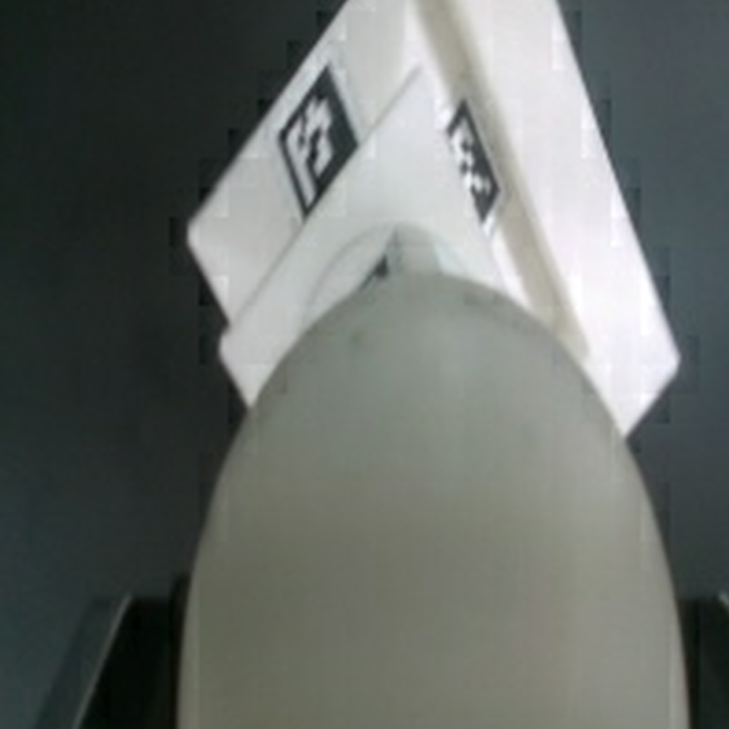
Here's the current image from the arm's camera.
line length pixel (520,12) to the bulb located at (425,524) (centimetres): 10.9
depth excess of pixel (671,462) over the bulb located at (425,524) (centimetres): 14.0
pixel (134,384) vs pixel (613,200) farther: pixel (134,384)
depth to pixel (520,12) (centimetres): 15.0
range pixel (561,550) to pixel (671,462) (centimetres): 16.7
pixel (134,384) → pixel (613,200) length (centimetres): 15.5
